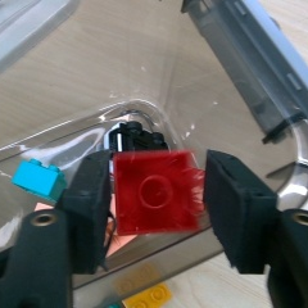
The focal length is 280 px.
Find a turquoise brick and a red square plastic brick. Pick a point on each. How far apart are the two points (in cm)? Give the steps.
Turquoise brick: at (37, 179), depth ≈ 21.1 cm
Red square plastic brick: at (154, 193), depth ≈ 9.6 cm
Difference across the image ≈ 8.0 cm
Depth difference = 21.1 − 9.6 = 11.5 cm
Total distance = √(difference across the image² + depth difference²) = √(8.0² + 11.5²) = 14.0 cm
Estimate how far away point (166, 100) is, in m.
0.252
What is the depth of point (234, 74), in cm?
14.7
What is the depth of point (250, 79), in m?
0.136
